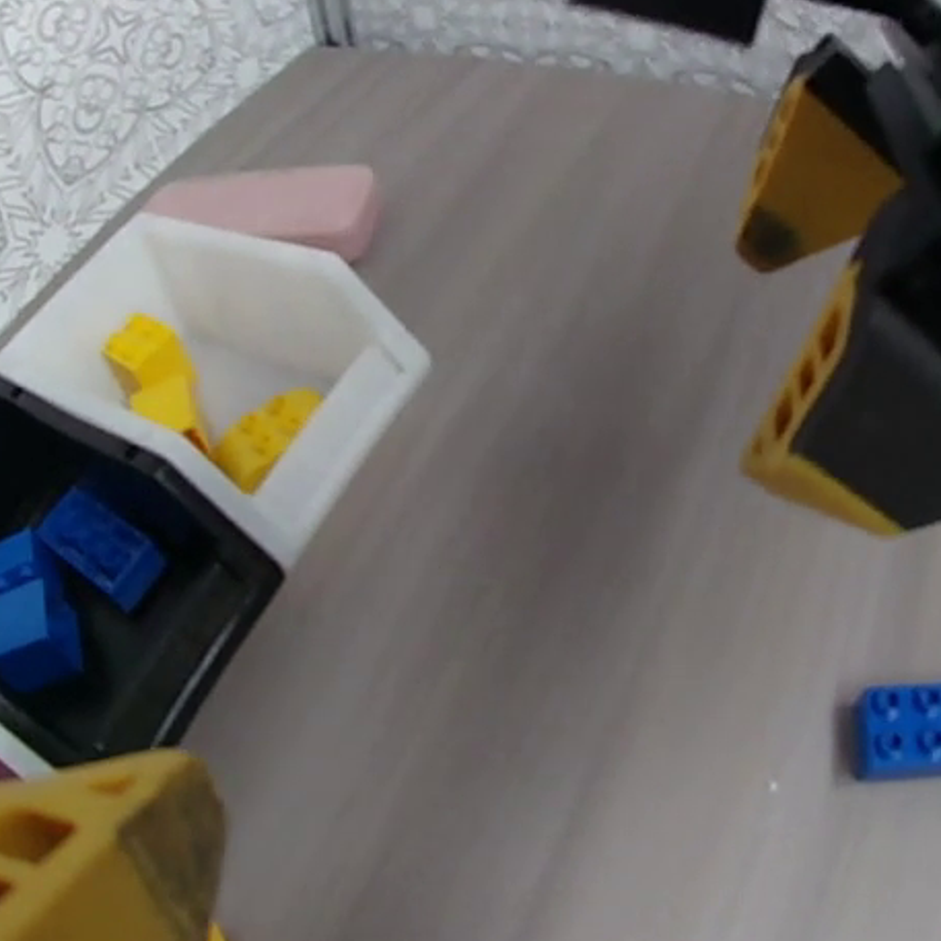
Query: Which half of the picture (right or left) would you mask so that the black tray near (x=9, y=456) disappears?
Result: Left.
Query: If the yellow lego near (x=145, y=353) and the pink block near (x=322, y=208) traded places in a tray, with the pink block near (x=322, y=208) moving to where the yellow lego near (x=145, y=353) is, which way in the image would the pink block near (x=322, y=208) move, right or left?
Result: Left.
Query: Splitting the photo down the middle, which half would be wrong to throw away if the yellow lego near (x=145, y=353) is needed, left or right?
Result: Left.
